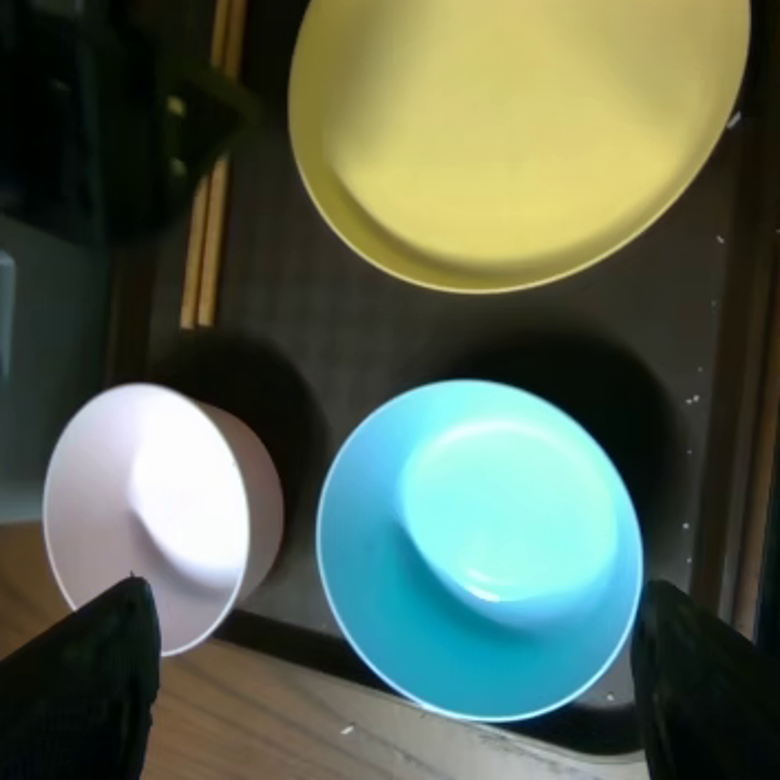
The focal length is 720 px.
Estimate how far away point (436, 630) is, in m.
0.285
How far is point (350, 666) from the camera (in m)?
0.322
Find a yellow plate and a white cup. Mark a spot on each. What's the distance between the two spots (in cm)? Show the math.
Yellow plate: pixel (513, 107), depth ~ 29.5 cm
White cup: pixel (164, 504), depth ~ 36.5 cm
Offset in the image plane ~ 24.2 cm
Depth offset = 36.5 - 29.5 = 7.0 cm
Straight-line distance = sqrt(offset in the image plane**2 + depth offset**2) = sqrt(24.2**2 + 7.0**2) = 25.2 cm
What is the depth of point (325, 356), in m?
0.333
